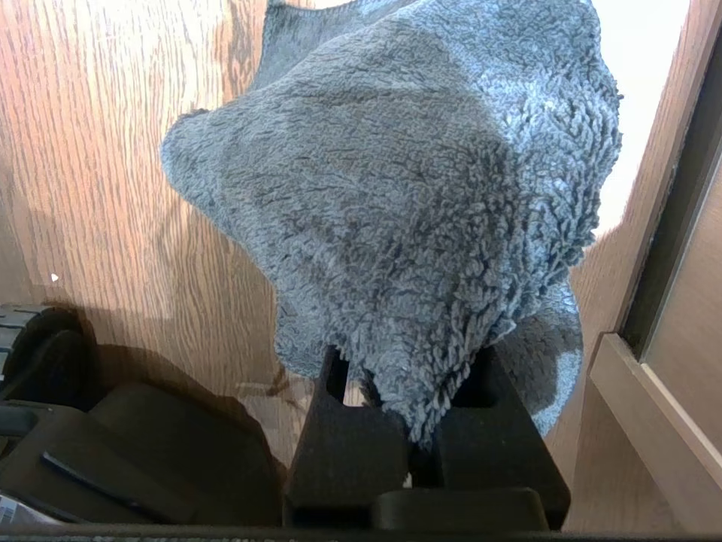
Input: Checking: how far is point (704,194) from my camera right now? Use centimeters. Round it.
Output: approx. 38 cm
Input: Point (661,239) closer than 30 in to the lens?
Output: yes
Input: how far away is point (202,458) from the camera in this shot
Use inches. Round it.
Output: approx. 19 in
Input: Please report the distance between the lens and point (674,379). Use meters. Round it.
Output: approx. 0.41 m
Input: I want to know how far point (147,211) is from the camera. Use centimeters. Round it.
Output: approx. 47 cm
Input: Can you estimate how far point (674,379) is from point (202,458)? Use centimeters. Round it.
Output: approx. 44 cm
